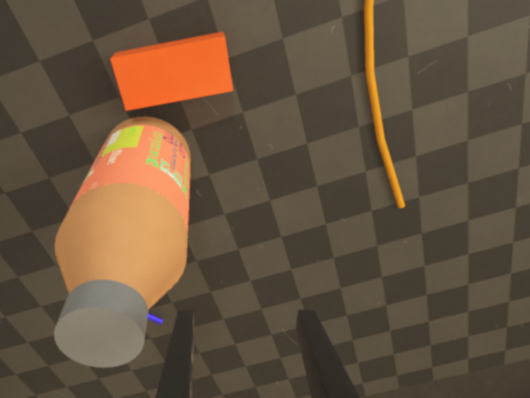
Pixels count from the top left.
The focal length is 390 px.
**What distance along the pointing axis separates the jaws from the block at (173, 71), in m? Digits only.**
0.147

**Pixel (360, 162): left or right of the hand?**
right

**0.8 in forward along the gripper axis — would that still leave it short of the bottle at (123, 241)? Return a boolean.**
true

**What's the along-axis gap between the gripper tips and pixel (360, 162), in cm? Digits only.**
16.9

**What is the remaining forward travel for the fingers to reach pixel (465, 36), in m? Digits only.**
0.169

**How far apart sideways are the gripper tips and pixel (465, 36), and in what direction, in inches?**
5.5 to the right

